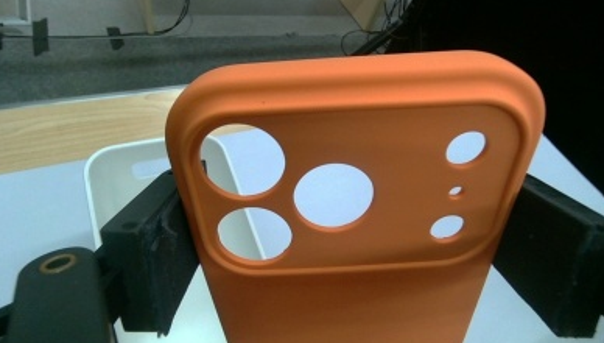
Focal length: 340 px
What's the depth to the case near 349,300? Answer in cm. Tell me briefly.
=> The case near 349,300 lies at roughly 9.1 cm from the camera.
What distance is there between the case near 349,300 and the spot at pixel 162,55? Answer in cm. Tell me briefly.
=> The case near 349,300 and the spot at pixel 162,55 sit about 161.1 cm from each other.
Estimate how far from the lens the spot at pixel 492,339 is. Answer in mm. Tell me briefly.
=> The estimated depth of the spot at pixel 492,339 from the camera is 338 mm.
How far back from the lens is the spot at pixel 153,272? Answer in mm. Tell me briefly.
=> The spot at pixel 153,272 sits 69 mm from the camera.
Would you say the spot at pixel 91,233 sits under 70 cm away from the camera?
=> Yes.
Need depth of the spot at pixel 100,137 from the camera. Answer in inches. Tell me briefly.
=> The camera sees the spot at pixel 100,137 at a depth of 15.0 in.
